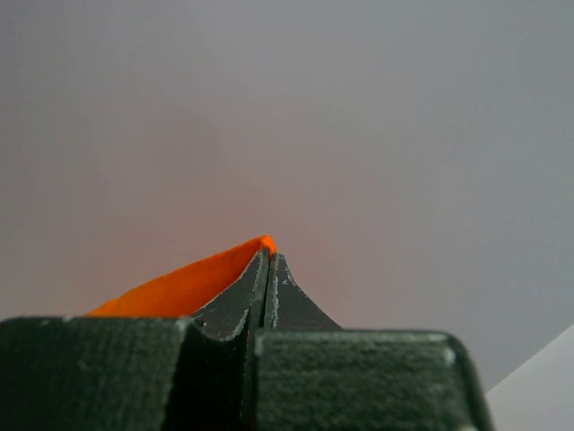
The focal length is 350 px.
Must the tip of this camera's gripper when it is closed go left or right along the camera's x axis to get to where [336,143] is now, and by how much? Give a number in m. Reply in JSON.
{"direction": "right", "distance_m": 0.076}

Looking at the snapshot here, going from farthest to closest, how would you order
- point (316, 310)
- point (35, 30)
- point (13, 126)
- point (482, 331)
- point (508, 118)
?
1. point (482, 331)
2. point (508, 118)
3. point (13, 126)
4. point (35, 30)
5. point (316, 310)

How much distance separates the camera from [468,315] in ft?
2.275

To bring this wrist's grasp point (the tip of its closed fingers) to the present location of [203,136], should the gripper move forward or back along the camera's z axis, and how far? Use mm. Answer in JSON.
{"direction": "forward", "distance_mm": 299}

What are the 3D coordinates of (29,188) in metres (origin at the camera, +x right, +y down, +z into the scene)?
(-0.327, -0.038, 0.442)

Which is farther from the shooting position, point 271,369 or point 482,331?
point 482,331

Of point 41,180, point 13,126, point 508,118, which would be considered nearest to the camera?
point 13,126

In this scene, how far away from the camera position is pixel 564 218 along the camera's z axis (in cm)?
59.5

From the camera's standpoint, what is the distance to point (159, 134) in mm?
439

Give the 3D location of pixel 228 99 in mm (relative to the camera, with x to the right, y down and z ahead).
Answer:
(-71, -146, 432)

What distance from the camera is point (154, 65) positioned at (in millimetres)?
402

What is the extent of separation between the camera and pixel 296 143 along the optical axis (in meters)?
0.472

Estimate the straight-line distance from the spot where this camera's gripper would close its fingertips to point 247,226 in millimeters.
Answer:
374

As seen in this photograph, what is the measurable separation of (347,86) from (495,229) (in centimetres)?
36.6

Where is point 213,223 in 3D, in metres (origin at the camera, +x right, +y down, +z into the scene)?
(-0.104, 0.008, 0.509)

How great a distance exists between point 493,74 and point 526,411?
0.758 meters

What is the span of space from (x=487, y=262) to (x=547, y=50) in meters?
0.348

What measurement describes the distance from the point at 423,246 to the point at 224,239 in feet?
1.081

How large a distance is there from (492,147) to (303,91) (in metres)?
0.295

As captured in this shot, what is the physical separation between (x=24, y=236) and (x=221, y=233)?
0.264 meters

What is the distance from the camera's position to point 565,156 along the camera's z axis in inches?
20.84

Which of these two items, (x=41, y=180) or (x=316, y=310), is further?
(x=41, y=180)

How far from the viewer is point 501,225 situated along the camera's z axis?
1.931 feet

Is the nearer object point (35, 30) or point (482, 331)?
point (35, 30)

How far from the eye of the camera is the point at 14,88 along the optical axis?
0.390 meters

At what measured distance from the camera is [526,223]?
1.944 feet

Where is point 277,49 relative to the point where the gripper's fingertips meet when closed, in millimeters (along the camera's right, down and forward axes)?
(-4, -217, 265)
